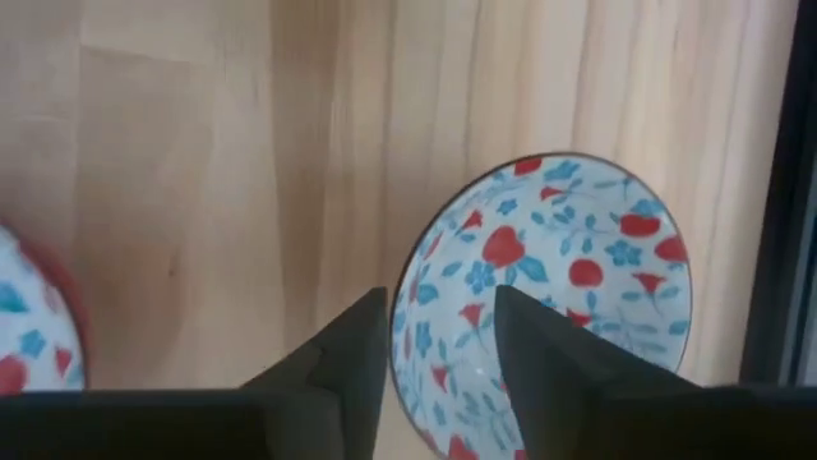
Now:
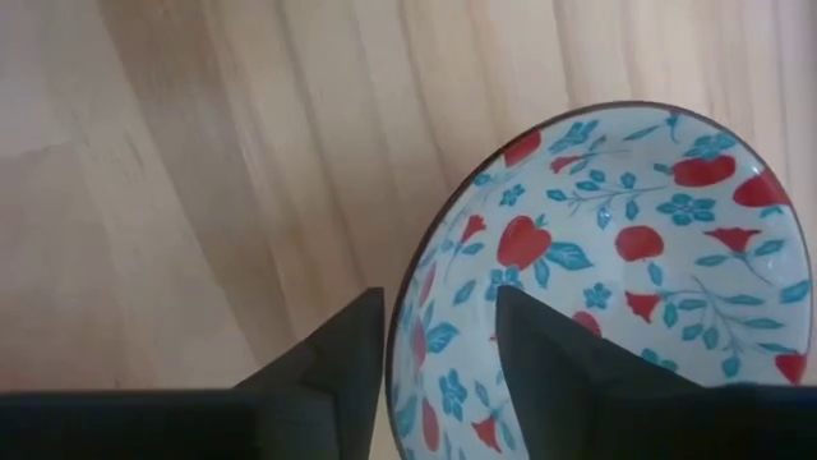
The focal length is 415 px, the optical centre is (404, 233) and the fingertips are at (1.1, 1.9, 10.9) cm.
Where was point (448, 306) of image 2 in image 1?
[438, 274]
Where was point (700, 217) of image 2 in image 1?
[631, 261]
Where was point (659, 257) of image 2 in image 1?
[597, 287]
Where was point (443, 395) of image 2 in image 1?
[417, 335]
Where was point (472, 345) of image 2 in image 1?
[445, 310]
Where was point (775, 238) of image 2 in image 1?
[674, 286]
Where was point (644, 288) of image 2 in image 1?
[581, 308]
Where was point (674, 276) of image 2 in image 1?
[604, 304]
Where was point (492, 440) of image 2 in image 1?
[441, 382]
